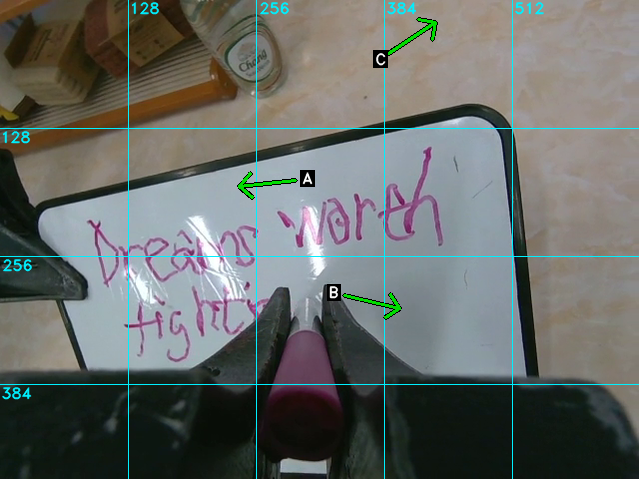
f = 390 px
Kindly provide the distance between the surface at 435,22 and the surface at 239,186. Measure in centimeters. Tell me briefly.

Around 30.5 cm.

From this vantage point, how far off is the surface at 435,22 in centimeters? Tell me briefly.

39.1 cm or so.

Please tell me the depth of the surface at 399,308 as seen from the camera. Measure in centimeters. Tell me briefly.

Maybe 21.0 cm.

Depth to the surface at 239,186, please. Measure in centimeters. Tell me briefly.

Estimated at 21.7 cm.

